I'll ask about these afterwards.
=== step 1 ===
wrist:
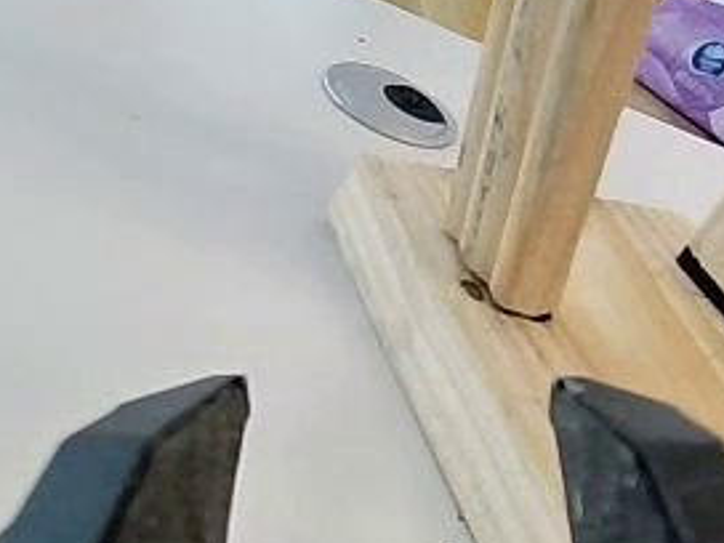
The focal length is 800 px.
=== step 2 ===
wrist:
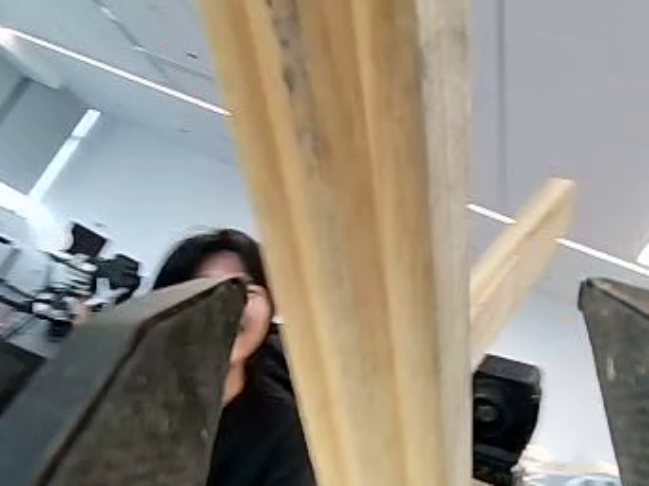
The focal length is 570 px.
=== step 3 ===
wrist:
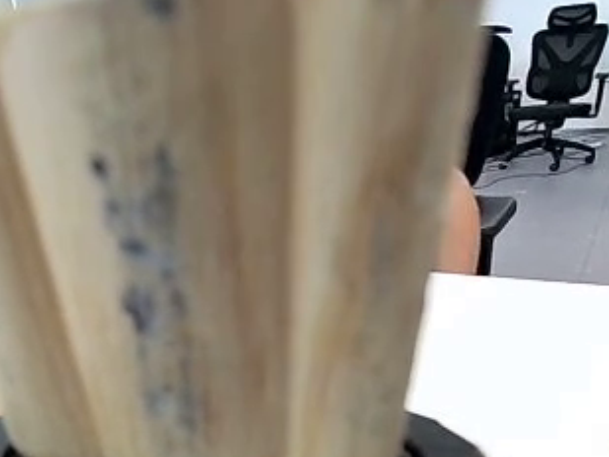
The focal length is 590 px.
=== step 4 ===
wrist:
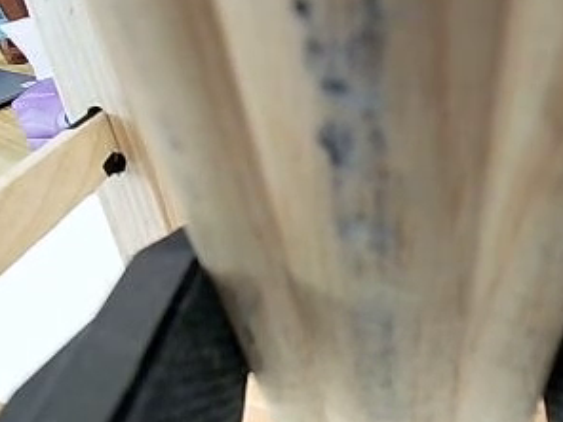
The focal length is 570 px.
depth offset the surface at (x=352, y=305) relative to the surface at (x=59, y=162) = -135 mm.
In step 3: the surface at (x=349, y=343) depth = 59 mm.
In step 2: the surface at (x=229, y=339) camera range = 103 mm.
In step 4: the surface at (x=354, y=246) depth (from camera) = 62 mm.
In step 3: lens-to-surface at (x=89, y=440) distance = 60 mm.
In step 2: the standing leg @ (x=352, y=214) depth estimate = 81 mm.
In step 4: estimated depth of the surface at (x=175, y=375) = 68 mm.
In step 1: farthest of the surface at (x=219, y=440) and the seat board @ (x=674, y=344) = The seat board @ (x=674, y=344).
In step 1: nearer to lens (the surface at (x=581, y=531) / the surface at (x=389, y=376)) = The surface at (x=581, y=531).
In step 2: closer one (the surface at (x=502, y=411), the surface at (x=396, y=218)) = The surface at (x=396, y=218).
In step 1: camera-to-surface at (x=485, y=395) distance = 171 mm.
